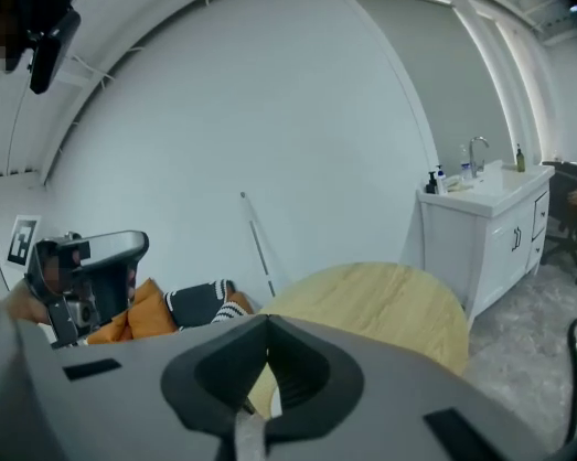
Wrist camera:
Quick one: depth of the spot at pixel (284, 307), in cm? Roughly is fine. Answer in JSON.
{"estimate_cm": 53}
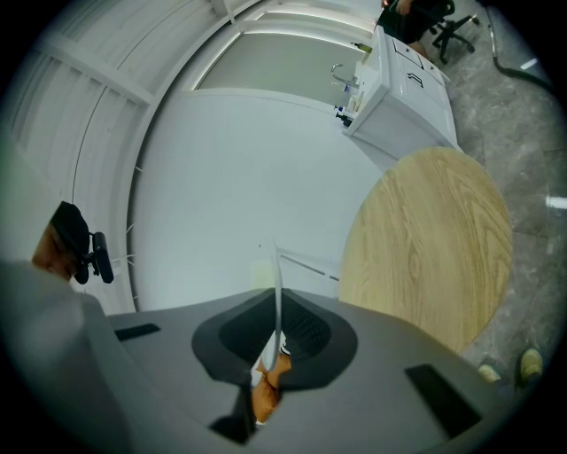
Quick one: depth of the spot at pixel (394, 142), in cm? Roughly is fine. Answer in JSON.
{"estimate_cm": 66}
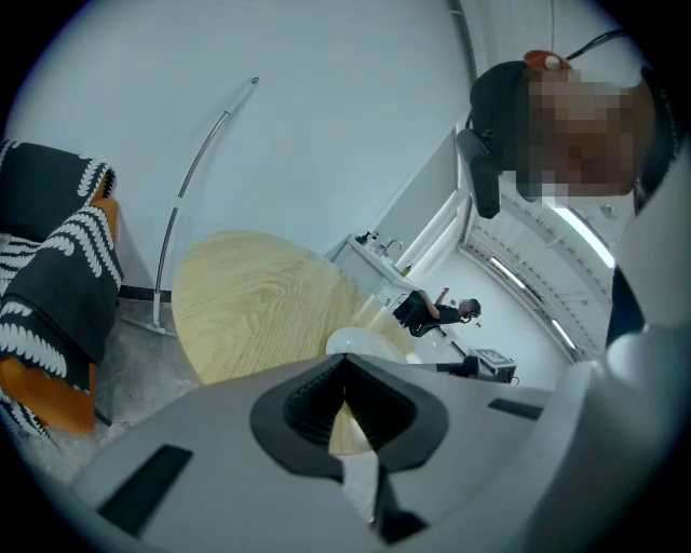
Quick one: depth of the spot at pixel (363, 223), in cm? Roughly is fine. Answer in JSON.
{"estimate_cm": 117}
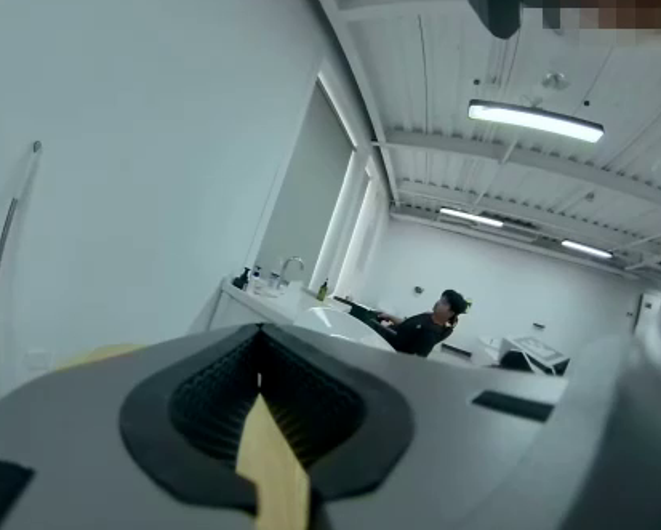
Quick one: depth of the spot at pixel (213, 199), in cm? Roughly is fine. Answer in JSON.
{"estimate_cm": 94}
